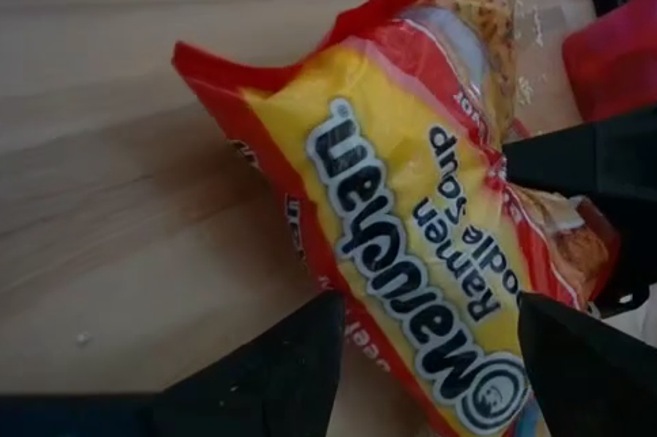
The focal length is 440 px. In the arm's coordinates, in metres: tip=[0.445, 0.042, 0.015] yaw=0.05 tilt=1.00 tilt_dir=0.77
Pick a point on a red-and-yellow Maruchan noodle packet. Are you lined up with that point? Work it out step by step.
Red-and-yellow Maruchan noodle packet: at (369, 124)
Going straight down, the gripper lands at: (436, 311)
Gap right in the picture ≈ -0.027 m
Gap up in the picture ≈ 0.039 m
Picture right, in the arm's axes = (cos(yaw), sin(yaw)) = (cos(0.05), sin(0.05)) = (0.999, 0.050)
Picture up, in the arm's axes = (-sin(yaw), cos(yaw)) = (-0.050, 0.999)
Move = gap right × picture right + gap up × picture up = -0.027 × (0.999, 0.050) + 0.039 × (-0.050, 0.999) = (-0.029, 0.038) m
Target = tip + move = (0.445, 0.042) + (-0.029, 0.038) = (0.416, 0.080) m
Distance to move = √((-0.029)² + 0.038²) = 0.048 m
Lined up (within 0.02 m)? 0.048 ≥ 0.02, so no
